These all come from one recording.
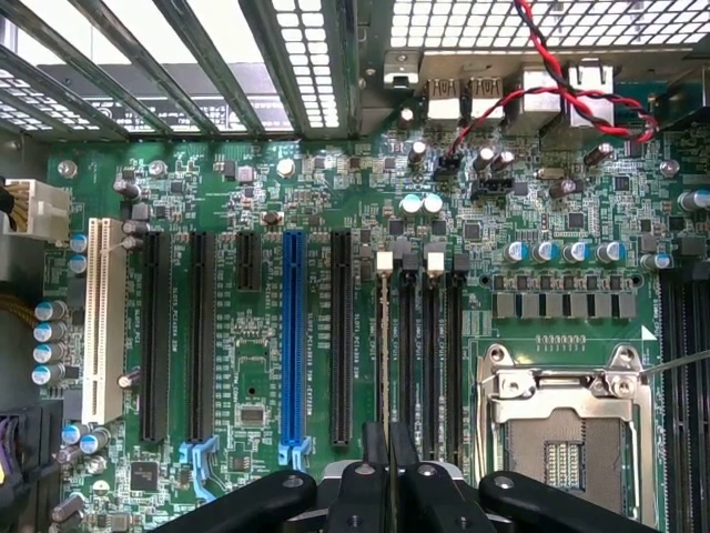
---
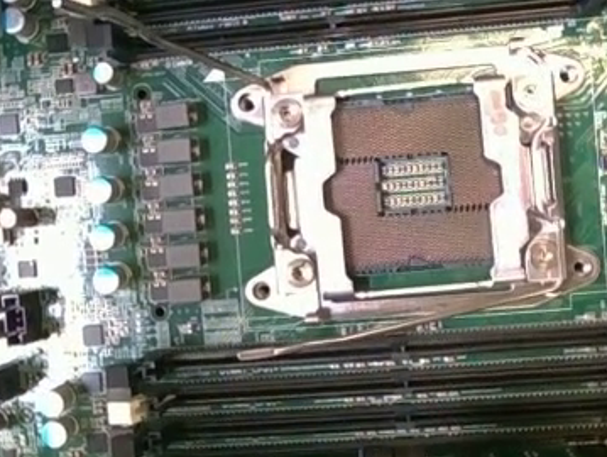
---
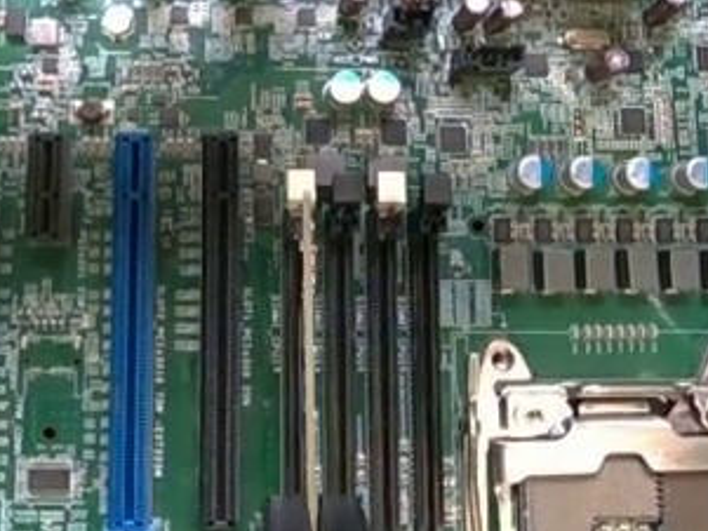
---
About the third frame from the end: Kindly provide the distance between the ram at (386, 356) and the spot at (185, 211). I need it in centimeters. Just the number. 11.1
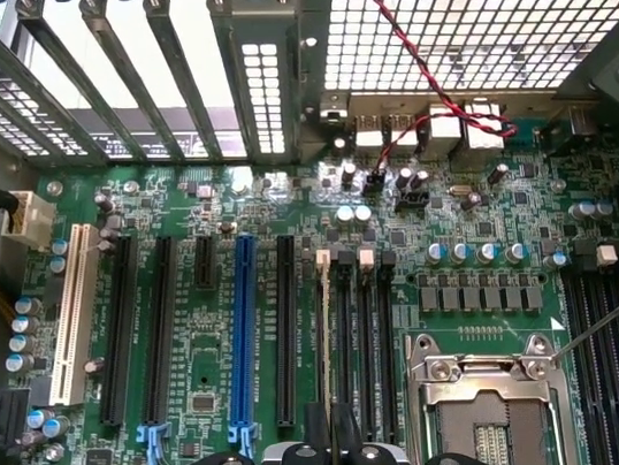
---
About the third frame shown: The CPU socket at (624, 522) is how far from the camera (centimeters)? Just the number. 23.4
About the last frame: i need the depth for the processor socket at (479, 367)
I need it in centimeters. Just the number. 21.8
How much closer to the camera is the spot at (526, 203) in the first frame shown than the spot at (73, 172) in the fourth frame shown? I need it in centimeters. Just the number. 5.1
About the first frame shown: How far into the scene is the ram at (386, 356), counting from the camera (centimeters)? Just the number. 18.4
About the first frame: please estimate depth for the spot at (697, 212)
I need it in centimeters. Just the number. 19.3
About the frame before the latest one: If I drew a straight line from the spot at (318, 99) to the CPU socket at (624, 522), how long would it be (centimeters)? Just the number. 12.5
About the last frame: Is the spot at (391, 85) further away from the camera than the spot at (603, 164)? No.
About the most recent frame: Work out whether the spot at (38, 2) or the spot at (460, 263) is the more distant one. spot at (460, 263)
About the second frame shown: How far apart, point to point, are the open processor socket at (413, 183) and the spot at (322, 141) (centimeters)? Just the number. 3.0
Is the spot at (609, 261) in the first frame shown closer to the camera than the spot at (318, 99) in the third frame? Yes.
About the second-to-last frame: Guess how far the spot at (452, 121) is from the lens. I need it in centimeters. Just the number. 23.5
